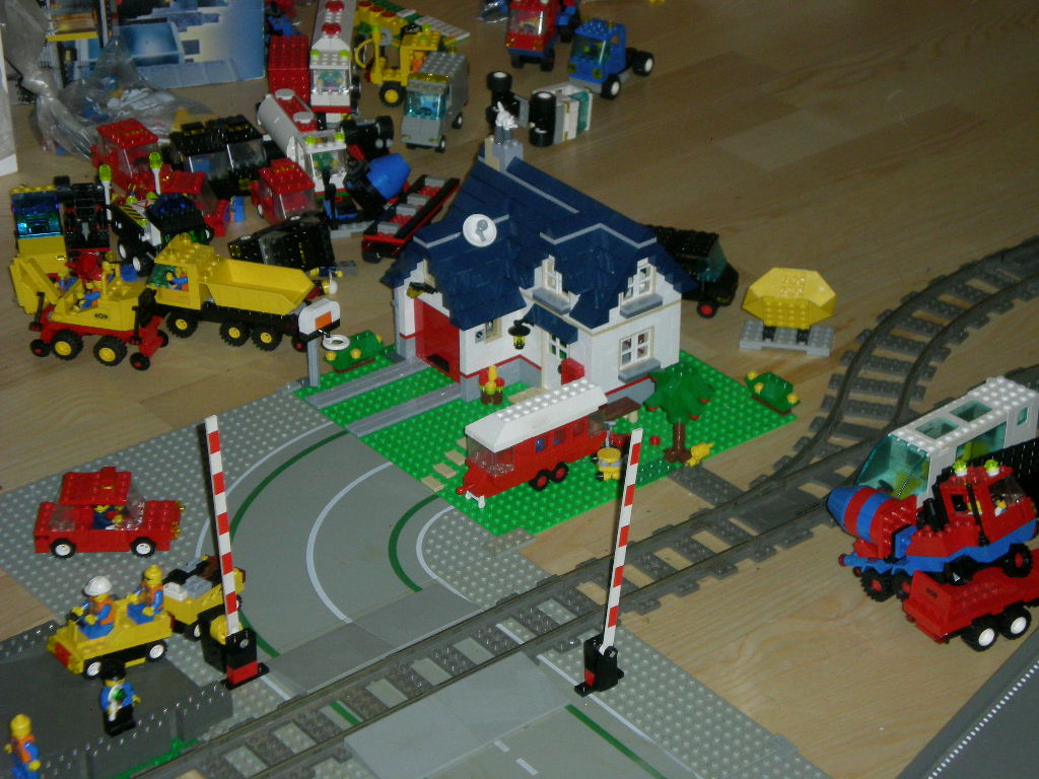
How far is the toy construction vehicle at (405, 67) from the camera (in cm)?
227.5
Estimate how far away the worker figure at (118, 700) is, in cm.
150.3
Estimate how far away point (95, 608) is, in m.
1.538
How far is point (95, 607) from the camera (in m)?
1.538
